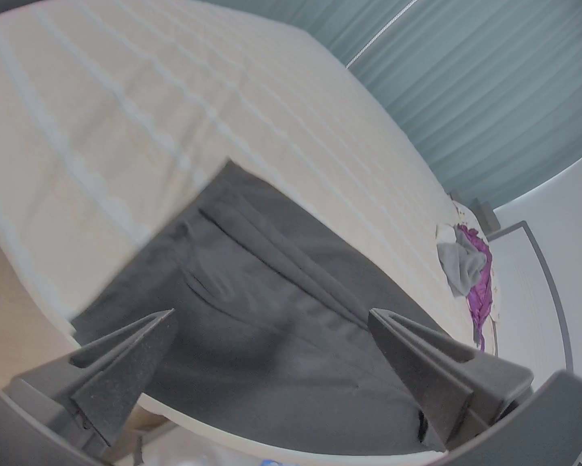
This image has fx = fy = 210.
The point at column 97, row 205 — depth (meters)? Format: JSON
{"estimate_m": 0.115}

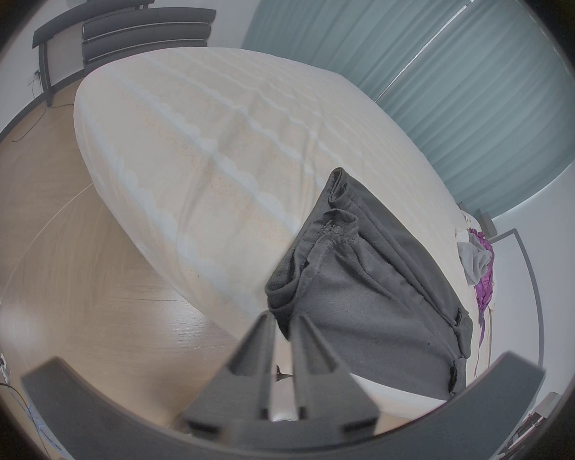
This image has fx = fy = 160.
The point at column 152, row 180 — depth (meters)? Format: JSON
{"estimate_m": 0.108}

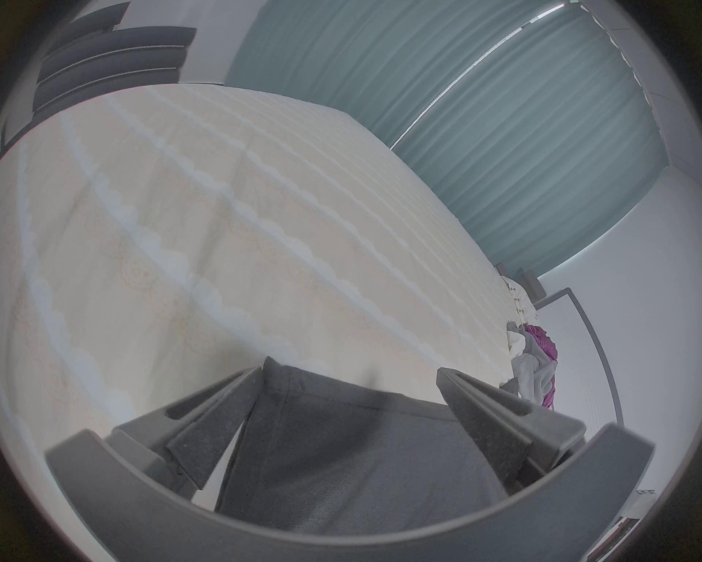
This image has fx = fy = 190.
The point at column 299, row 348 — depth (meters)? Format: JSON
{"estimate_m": 0.118}

